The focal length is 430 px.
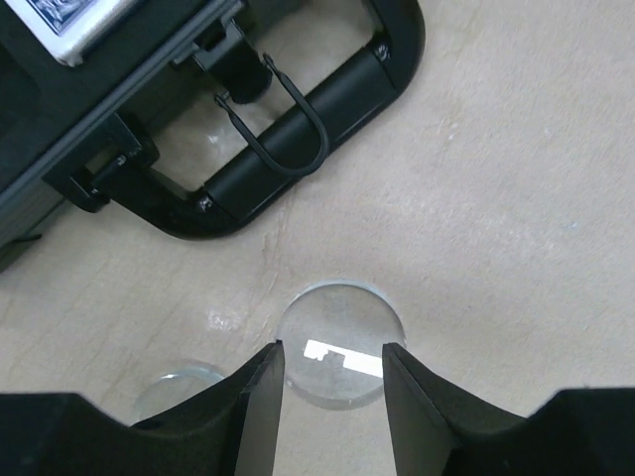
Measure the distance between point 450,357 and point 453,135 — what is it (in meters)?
0.107

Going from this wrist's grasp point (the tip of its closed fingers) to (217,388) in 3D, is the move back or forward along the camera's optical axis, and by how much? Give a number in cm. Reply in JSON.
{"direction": "back", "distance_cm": 5.0}

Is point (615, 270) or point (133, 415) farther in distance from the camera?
point (133, 415)

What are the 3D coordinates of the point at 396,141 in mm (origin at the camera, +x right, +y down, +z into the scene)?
(37, -45, 198)

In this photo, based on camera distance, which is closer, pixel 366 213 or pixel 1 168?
pixel 1 168

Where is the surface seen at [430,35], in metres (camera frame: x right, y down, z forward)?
(0.051, -0.091, 0.191)

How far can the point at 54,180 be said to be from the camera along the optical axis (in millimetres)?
157

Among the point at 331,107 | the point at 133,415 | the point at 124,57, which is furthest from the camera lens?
the point at 133,415

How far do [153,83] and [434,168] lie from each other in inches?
4.80

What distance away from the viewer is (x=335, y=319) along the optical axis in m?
0.206

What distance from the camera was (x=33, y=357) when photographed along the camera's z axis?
8.73 inches

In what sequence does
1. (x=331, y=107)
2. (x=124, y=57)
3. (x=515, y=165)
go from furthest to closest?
(x=515, y=165)
(x=331, y=107)
(x=124, y=57)

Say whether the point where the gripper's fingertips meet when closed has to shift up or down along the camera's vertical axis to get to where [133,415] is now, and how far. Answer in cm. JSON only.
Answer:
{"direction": "down", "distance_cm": 5.2}

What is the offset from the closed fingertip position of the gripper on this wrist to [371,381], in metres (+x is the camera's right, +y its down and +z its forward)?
(0.021, 0.033, 0.065)

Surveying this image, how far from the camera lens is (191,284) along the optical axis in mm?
212

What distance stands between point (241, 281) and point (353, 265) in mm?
55

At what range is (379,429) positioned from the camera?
8.50 inches

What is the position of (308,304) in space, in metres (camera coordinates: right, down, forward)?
(-0.004, 0.032, 0.204)

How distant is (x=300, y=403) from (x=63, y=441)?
19.5 centimetres

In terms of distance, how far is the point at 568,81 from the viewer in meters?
0.190

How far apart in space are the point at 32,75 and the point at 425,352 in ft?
0.642

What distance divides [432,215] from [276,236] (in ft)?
0.244

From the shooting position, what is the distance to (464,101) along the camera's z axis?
19.4 centimetres

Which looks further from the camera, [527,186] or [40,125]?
[527,186]

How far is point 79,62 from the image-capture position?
147 millimetres

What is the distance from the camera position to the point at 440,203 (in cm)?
20.0

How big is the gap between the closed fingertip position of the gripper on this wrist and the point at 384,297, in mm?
66
